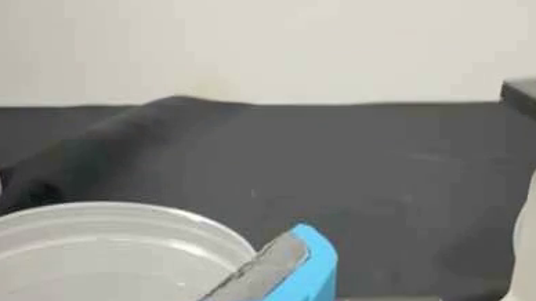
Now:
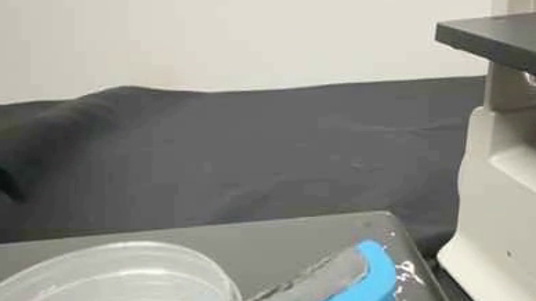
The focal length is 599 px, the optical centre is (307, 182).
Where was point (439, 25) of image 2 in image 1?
[506, 85]
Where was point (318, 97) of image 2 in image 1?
[369, 117]
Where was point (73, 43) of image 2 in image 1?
[130, 51]
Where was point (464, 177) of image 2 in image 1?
[521, 238]
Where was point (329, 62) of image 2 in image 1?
[383, 81]
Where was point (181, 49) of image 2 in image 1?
[235, 61]
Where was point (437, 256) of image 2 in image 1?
out of view
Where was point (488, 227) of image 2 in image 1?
out of view
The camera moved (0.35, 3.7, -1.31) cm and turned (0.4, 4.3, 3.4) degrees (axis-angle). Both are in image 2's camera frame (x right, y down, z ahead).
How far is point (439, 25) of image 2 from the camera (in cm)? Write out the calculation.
In image 1: (506, 85)
Lens distortion: small
Without the rotation = (506, 85) rotated by (-0.4, -4.3, -3.4) degrees = (451, 81)
Parallax in y = 81 − 25 = 56 px
Pixels from centre = 81 − 182 = -101 px
Depth = (focal length × move down − pixels from centre × move ahead) ÷ parallax = (599 × 3.7 − (-101) × (-1.31)) ÷ 56 = (2216.3 − 132.31) ÷ 56 = 2083.99 ÷ 56 = 37.2 cm
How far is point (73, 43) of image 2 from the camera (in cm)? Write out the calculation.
In image 1: (130, 51)
Lens distortion: small
Without the rotation = (130, 51) rotated by (-0.4, -4.3, -3.4) degrees = (73, 64)
Parallax in y = 64 − 43 = 21 px
Pixels from centre = 64 − 182 = -118 px
Depth = (focal length × move down − pixels from centre × move ahead) ÷ parallax = (599 × 3.7 − (-118) × (-1.31)) ÷ 21 = (2216.3 − 154.58) ÷ 21 = 2061.72 ÷ 21 = 98.2 cm
